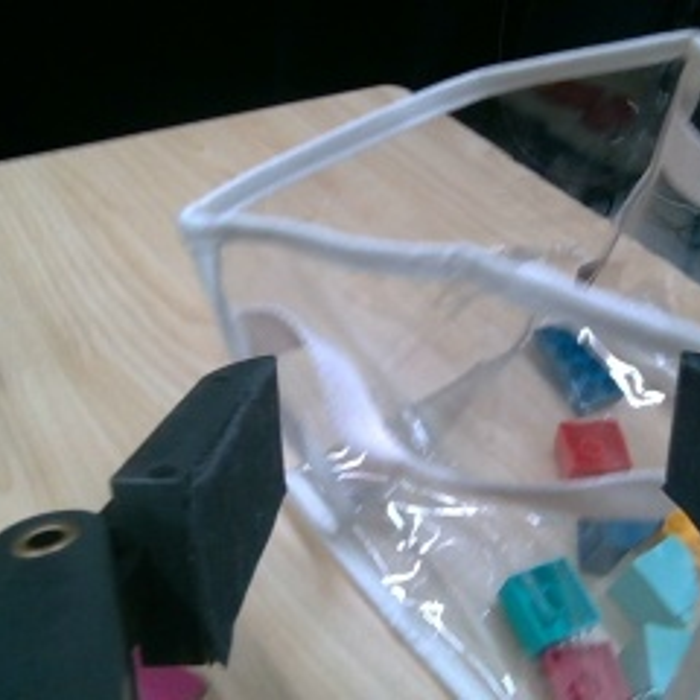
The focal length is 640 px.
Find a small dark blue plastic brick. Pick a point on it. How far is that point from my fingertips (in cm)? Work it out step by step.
Where the fingertips would meet: pixel (474, 387), depth ≈ 11.2 cm
Small dark blue plastic brick: pixel (573, 368), depth ≈ 39.5 cm
Forward = object depth - fingertip depth = 39.5 - 11.2 = 28.3 cm
Right of the fingertips ≈ 8.3 cm
Down from the fingertips ≈ 0.5 cm
Total distance = sqrt(forward^2 + right^2 + down^2) = sqrt(28.3^2 + 8.3^2 + 0.5^2) = 29.5 cm
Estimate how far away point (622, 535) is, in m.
0.310
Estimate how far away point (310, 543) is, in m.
0.297
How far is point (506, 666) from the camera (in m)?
0.273
